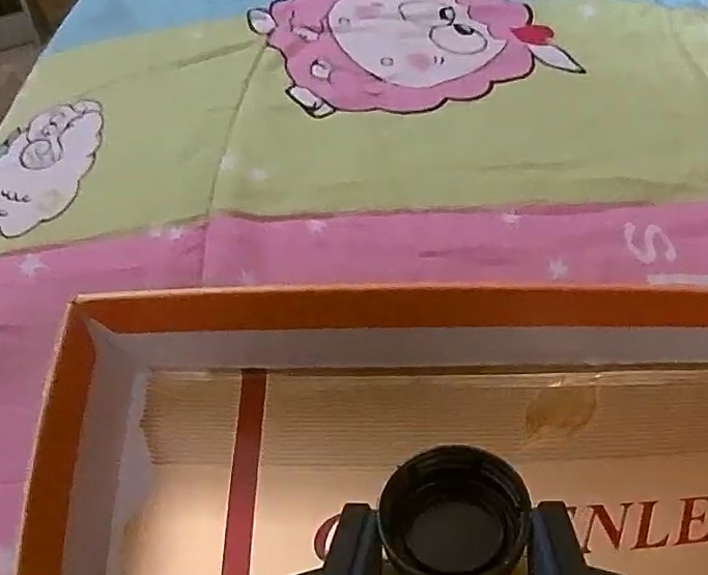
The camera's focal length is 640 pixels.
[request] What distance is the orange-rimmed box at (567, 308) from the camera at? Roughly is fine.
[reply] About 0.13 meters.
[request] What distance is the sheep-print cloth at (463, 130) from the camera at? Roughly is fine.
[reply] About 0.21 meters.
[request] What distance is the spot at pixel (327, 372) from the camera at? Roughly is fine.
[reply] About 0.16 meters.
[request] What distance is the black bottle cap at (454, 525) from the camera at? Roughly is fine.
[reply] About 0.12 meters.
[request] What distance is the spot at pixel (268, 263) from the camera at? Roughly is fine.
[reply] About 0.18 meters.
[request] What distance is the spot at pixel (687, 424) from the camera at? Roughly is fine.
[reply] About 0.14 meters.
